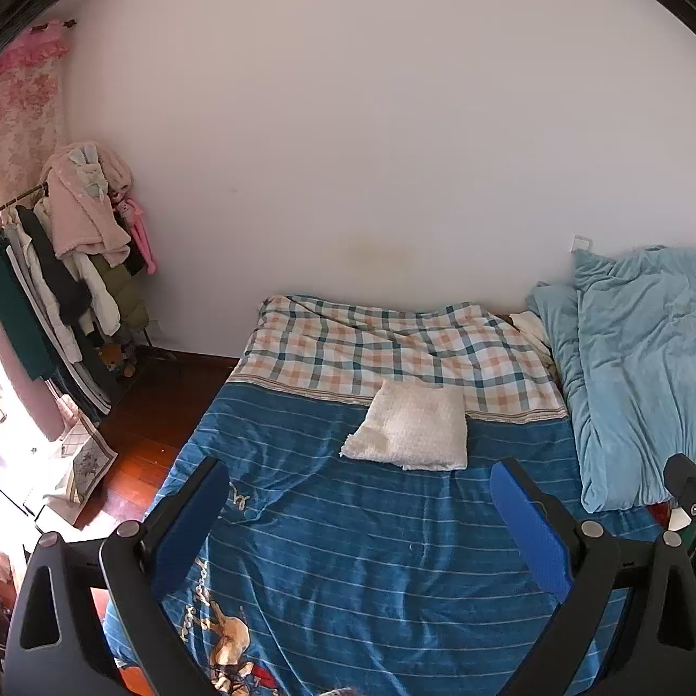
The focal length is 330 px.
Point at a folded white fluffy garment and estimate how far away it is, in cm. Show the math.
Pixel: (412, 432)
Opposite edges: (366, 416), (466, 434)
Apparent span = √((466 - 366)² + (434 - 416)²) = 102 px
True span ≈ 26.2 cm
Depth = focal length × true span / apparent span = 330 × 26.2 / 102 = 84.8 cm
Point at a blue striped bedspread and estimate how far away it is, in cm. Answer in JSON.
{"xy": [356, 546], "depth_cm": 63.1}
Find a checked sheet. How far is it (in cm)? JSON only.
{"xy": [399, 348], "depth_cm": 111.2}
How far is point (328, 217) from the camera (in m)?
1.130
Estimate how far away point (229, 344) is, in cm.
164.3
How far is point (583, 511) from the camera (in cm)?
62.1
